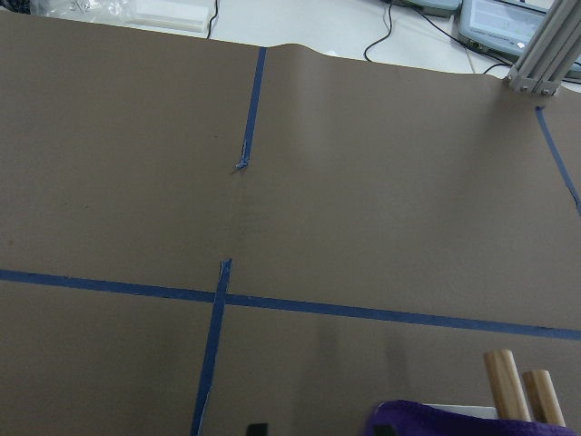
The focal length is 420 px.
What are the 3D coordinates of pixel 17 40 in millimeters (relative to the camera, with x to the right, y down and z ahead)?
(-361, -238, 554)

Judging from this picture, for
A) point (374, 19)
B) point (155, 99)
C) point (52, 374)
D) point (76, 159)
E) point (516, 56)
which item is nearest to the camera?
point (52, 374)

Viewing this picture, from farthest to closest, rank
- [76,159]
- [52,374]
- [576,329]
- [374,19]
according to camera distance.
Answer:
[374,19] → [76,159] → [576,329] → [52,374]

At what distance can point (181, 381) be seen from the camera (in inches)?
12.99

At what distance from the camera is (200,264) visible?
0.392 meters

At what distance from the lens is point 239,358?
346mm

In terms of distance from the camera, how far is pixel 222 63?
0.578 metres

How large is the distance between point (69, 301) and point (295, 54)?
43.7 cm

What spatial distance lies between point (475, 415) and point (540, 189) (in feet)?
0.982

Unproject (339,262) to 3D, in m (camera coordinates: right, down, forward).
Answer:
(0.048, 0.041, 0.413)

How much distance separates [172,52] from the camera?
1.897 feet

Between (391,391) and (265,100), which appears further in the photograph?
(265,100)

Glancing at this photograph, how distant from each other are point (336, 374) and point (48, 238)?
11.28 inches

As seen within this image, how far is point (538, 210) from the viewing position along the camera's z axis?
486 millimetres

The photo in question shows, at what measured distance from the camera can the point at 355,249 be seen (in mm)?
423

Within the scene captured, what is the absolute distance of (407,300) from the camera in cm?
39.7

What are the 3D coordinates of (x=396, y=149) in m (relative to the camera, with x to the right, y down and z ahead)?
(0.129, -0.087, 0.518)

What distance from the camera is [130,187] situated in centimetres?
43.5

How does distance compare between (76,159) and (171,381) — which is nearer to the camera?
(171,381)

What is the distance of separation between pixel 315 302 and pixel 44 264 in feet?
0.798

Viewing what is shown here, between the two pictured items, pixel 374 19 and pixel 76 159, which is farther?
pixel 374 19

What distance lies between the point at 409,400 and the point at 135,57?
20.51 inches

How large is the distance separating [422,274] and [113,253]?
0.967 ft
